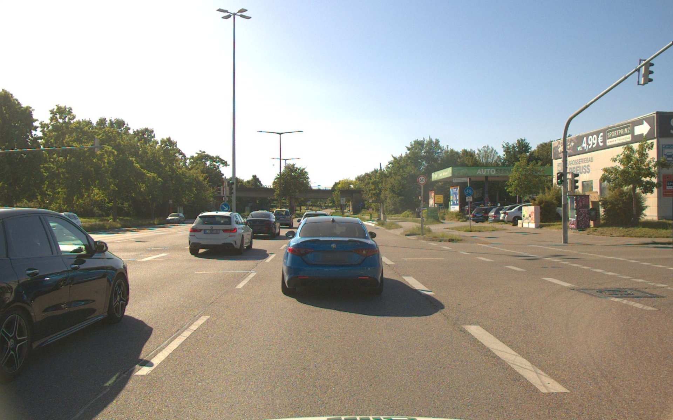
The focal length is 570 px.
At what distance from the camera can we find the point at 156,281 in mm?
12195

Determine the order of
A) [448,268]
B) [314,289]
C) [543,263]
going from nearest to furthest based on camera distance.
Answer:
[314,289]
[448,268]
[543,263]

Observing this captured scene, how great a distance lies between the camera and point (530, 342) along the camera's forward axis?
6.72 m

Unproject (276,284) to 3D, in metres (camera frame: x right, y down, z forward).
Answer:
(-1.38, 1.56, 11.96)

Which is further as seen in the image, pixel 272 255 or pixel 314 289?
pixel 272 255

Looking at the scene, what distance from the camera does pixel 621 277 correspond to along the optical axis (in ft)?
43.8

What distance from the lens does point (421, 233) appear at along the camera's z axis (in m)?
33.5

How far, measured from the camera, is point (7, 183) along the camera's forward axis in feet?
150

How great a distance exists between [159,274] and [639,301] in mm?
10173

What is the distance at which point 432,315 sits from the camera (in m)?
8.46

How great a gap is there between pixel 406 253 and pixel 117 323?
1418cm

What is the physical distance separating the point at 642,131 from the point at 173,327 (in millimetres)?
34500

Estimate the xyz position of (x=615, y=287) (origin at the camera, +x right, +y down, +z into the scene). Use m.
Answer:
(5.68, 1.61, 11.76)

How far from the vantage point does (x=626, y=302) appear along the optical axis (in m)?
9.82

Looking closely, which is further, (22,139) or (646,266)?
(22,139)

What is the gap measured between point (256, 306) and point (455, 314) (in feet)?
10.3

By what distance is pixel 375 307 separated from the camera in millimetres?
9136

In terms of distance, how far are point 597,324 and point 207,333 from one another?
5.29 m

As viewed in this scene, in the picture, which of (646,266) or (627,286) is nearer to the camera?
(627,286)

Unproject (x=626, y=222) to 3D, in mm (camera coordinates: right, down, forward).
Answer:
(16093, 875, 32031)

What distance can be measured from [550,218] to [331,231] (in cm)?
3359

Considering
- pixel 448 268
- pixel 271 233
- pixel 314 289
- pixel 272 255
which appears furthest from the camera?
pixel 271 233

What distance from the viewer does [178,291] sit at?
10.8 metres
